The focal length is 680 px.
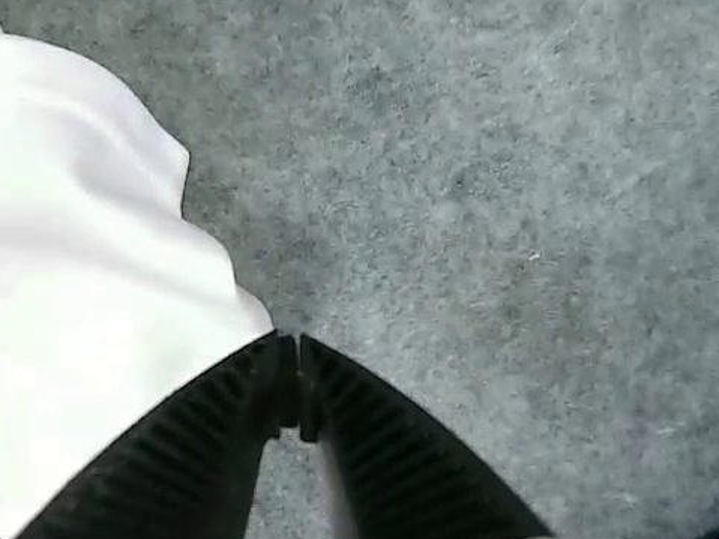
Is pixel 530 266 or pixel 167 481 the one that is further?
pixel 530 266

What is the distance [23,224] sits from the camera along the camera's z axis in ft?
0.539

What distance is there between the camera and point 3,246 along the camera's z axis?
168 millimetres

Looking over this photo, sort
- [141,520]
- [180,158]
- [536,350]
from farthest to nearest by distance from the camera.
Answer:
[536,350] > [180,158] > [141,520]

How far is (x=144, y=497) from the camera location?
0.089m

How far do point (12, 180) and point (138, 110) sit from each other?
0.038m

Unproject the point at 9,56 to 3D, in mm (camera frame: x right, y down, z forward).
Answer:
(-85, -52, 164)

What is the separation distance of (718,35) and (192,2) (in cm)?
13.7

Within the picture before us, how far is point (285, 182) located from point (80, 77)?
61 millimetres

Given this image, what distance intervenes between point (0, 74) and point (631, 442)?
226mm

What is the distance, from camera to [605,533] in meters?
0.263

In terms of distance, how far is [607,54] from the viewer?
18.3 cm

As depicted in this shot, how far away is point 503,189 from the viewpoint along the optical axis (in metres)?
0.200

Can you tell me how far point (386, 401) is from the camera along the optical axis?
112mm

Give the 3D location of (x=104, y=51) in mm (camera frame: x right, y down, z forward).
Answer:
(-68, -58, 181)

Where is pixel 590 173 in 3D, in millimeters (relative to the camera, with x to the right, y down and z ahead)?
(66, -28, 198)

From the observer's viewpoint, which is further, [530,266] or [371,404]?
[530,266]

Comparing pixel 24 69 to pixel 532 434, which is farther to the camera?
pixel 532 434

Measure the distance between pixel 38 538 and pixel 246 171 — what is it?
0.431ft

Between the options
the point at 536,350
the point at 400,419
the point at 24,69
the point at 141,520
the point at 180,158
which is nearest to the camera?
the point at 141,520

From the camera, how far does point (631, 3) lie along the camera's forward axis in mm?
177

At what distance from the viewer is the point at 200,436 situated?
0.102 meters

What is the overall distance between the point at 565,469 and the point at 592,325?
0.061 m
